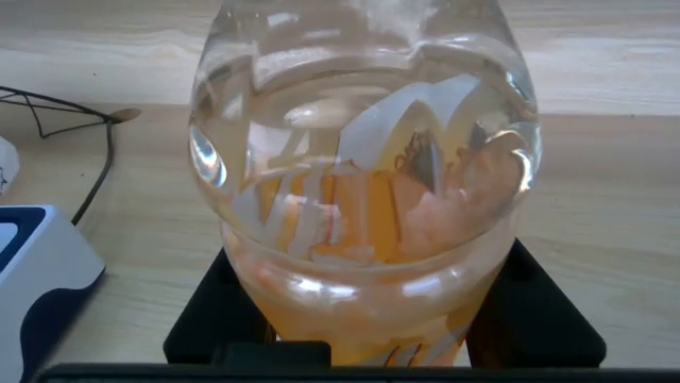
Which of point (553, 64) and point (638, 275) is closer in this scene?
point (638, 275)

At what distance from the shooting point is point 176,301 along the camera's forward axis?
0.250 meters

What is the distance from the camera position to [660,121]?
0.382 meters

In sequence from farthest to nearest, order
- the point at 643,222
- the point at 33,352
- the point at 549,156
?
the point at 549,156 > the point at 643,222 > the point at 33,352

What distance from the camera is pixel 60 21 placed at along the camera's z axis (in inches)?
18.55

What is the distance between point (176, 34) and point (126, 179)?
0.671 feet

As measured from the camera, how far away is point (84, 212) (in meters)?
0.338

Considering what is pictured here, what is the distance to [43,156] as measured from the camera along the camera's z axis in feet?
1.394

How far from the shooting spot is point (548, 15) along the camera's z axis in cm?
34.8

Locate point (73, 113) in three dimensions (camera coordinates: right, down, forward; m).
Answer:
(-0.386, -0.114, 0.510)

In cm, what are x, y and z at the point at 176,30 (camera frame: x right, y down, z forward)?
(-20.7, -20.6, 44.8)

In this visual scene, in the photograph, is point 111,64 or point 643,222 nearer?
point 643,222

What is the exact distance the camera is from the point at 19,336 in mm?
199

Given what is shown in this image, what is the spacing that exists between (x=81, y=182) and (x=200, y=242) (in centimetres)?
19.2

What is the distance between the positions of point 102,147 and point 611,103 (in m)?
0.603

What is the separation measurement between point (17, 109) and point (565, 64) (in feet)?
2.406

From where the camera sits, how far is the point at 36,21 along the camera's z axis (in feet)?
1.570

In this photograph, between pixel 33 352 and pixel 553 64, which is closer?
pixel 33 352

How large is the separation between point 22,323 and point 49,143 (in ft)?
1.136

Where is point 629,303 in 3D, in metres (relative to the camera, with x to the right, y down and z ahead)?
(0.189, 0.073, 0.228)

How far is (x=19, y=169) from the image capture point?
16.01 inches

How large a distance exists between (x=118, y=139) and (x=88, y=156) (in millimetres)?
42

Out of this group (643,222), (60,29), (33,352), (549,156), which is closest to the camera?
(33,352)
